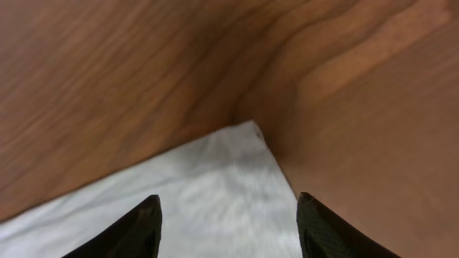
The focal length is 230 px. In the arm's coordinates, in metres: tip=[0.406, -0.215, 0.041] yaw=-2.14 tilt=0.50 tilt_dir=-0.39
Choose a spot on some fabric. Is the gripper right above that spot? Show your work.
Fabric: pixel (216, 179)
Where the gripper would land: (235, 189)
Gap right in the image: about -0.013 m
Gap up in the image: about 0.005 m
Image right, in the arm's axes = (cos(yaw), sin(yaw)) = (cos(-2.14), sin(-2.14)) = (-0.539, -0.842)
Image up, in the arm's axes = (-sin(yaw), cos(yaw)) = (0.842, -0.539)
Move = gap right * image right + gap up * image up = -0.013 * (-0.539, -0.842) + 0.005 * (0.842, -0.539) = (0.011, 0.008) m
New position = tip + move = (0.406, -0.215) + (0.011, 0.008) = (0.417, -0.207) m
Distance to move = sqrt(0.011^2 + 0.008^2) = 0.014 m
Lined up (within 0.02 m)? 0.014 < 0.02, so yes
